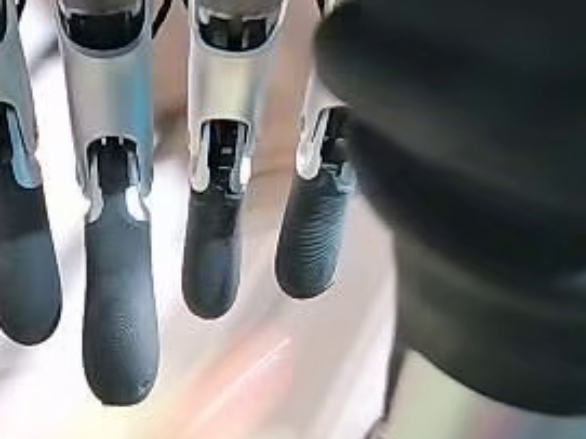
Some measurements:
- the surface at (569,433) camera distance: 7.6 centimetres.
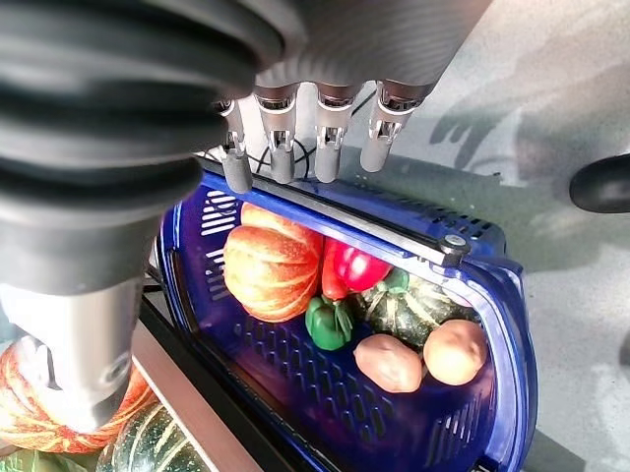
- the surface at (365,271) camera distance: 39.9 centimetres.
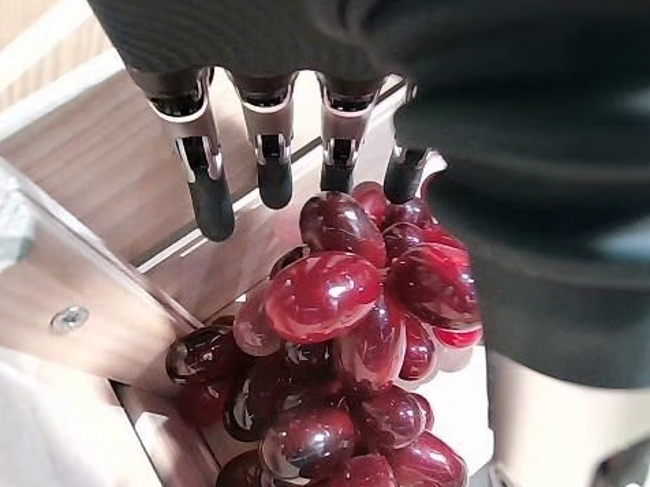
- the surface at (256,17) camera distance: 6.4 centimetres.
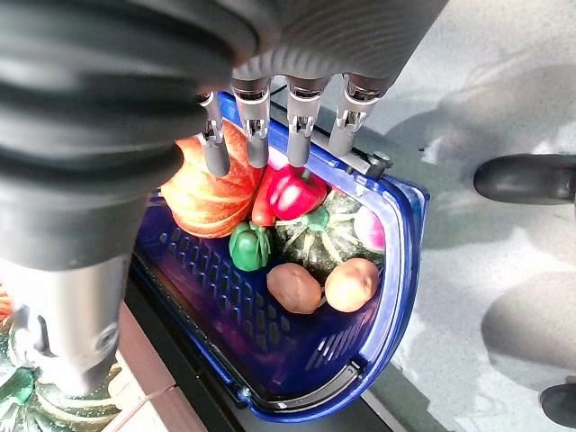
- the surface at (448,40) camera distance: 45.6 centimetres.
